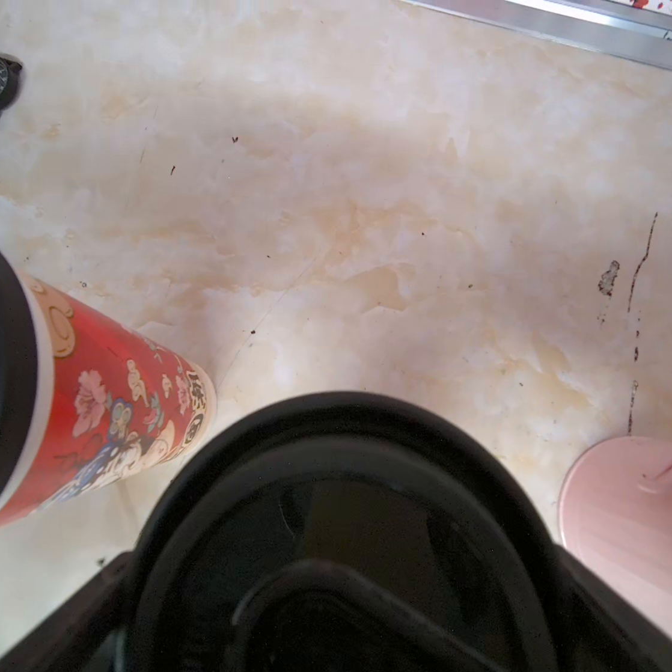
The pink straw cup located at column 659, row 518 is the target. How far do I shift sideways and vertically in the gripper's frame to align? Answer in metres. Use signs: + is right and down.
[0.129, 0.040]

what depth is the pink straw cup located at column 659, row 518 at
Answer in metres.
0.163

